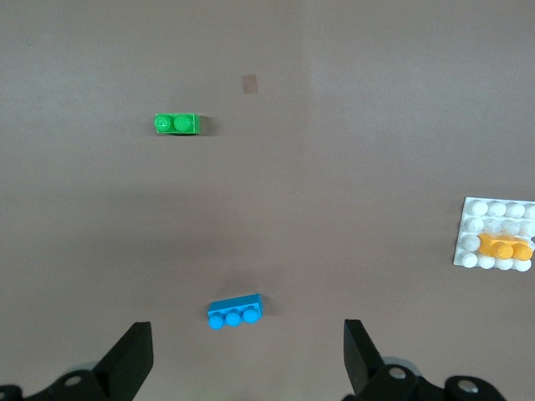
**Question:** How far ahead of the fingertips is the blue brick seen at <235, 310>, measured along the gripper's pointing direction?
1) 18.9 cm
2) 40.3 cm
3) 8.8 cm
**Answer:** 2)

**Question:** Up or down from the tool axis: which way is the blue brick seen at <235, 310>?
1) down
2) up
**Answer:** 1)

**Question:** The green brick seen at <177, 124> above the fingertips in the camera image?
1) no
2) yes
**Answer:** 2)

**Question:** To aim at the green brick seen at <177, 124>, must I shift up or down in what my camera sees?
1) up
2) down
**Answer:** 1)

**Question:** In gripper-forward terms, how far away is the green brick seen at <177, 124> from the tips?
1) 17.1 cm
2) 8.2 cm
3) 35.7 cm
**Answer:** 3)

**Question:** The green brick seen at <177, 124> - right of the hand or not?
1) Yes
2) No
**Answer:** 2)

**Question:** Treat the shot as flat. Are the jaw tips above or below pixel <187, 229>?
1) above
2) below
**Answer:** 2)

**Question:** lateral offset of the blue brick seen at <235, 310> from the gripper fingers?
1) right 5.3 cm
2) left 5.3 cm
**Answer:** 2)

